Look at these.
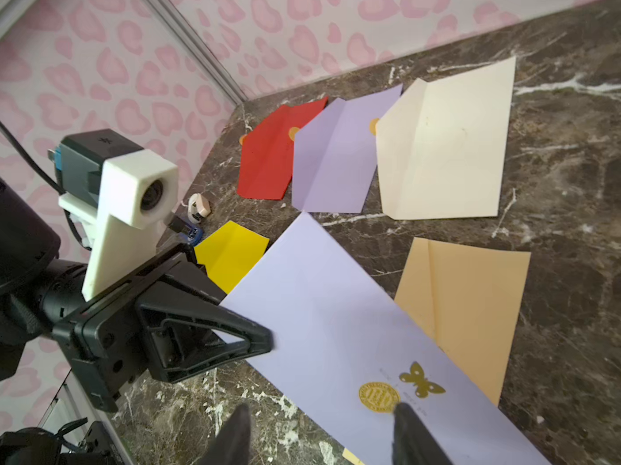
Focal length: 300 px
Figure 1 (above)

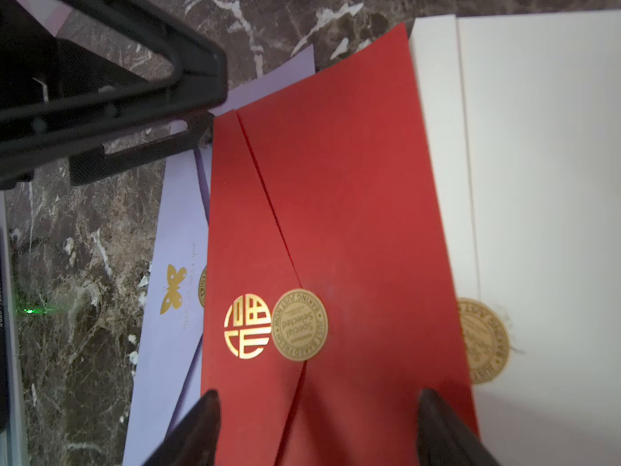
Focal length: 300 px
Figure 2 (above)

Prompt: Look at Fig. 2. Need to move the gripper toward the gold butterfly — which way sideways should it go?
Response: left

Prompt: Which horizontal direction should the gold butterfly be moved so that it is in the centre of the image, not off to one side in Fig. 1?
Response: left

